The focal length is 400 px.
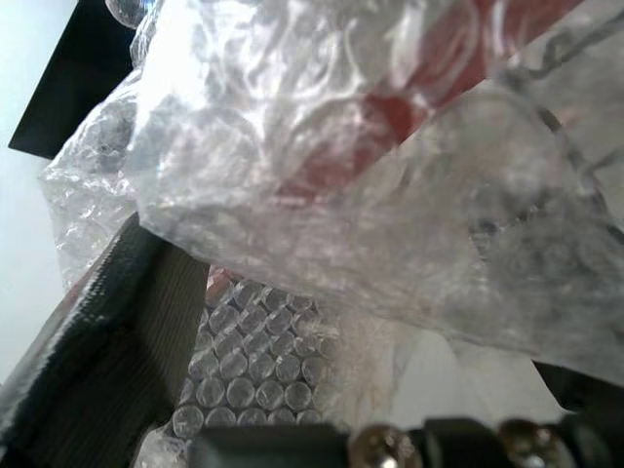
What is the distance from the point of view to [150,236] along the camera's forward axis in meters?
0.069

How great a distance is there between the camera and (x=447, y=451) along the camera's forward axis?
0.209 ft

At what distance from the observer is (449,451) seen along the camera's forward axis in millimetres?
64

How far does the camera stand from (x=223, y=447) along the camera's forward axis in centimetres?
6.9

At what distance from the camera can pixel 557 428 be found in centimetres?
6.6

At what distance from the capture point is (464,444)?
6.5cm
